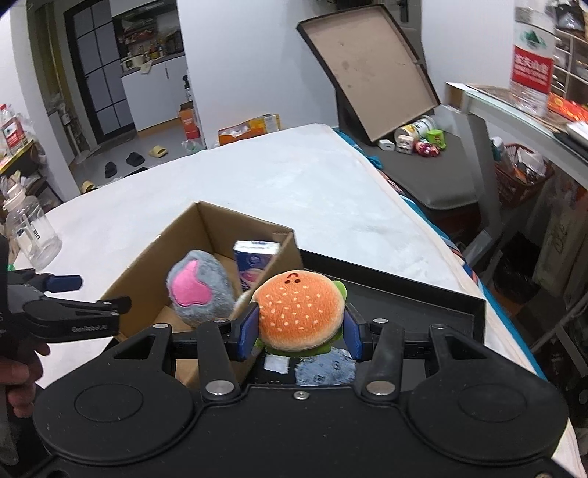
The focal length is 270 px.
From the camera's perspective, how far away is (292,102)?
153.2 centimetres

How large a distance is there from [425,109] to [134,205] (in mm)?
902

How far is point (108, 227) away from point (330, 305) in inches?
23.60

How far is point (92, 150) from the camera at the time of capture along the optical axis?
2369mm

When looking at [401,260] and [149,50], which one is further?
[149,50]

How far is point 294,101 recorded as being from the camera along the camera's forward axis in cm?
152.9

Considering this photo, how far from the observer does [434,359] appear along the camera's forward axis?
0.070 metres

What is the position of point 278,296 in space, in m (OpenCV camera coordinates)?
(-0.011, 0.025, 0.127)

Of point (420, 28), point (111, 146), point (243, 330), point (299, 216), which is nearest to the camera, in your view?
point (243, 330)

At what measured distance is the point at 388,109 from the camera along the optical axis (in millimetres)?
710

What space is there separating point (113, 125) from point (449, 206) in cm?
347.7

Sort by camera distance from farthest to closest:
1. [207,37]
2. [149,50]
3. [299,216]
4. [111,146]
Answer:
[111,146] → [149,50] → [207,37] → [299,216]

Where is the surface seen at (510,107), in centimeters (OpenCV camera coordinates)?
(26.6, -17.1, 23.6)

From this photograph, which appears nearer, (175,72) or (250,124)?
(250,124)

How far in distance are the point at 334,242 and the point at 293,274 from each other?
0.275 metres

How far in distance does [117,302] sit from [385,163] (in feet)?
2.050

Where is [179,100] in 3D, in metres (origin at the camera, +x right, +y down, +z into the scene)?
(-1.196, -1.400, 2.239)

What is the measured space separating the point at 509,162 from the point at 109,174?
240.6 centimetres

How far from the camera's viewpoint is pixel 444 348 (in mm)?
71

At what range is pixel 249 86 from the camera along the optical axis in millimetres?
1392

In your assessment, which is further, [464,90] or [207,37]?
[207,37]

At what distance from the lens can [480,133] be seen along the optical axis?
33.5 cm

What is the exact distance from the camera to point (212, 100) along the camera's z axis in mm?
1381
